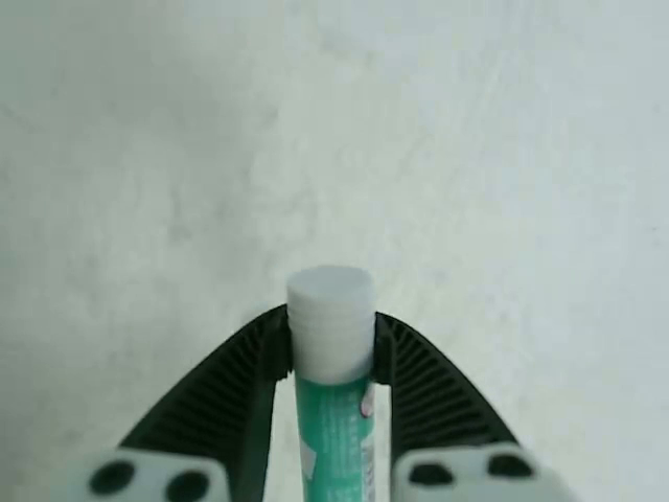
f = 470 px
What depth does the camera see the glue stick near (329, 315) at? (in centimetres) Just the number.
11.5

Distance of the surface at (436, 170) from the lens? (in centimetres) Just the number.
22.2

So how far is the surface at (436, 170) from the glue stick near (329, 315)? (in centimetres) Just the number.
12.8

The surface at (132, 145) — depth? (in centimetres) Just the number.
21.0

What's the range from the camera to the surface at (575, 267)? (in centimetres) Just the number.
23.6

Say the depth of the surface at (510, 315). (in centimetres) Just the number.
23.8

